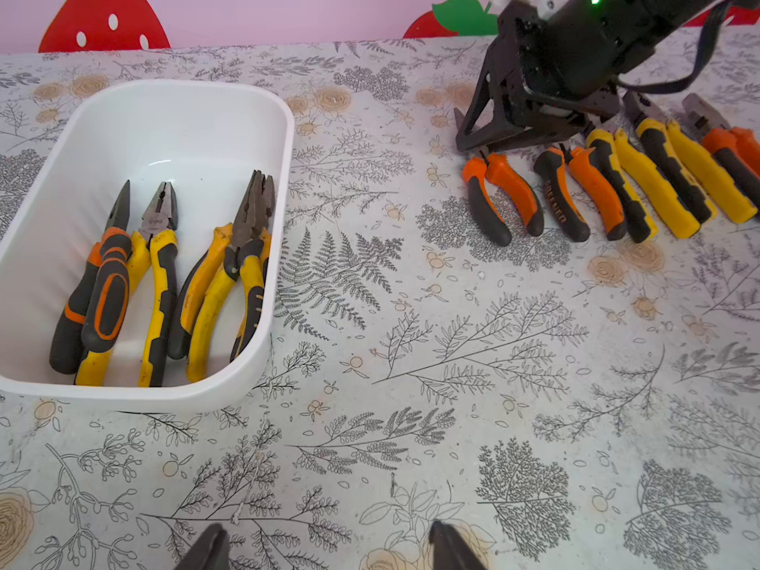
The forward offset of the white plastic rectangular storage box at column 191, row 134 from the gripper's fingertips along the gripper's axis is 28.0cm.
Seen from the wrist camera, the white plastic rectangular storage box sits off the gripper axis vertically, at 8.6cm up.
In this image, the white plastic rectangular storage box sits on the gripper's left.
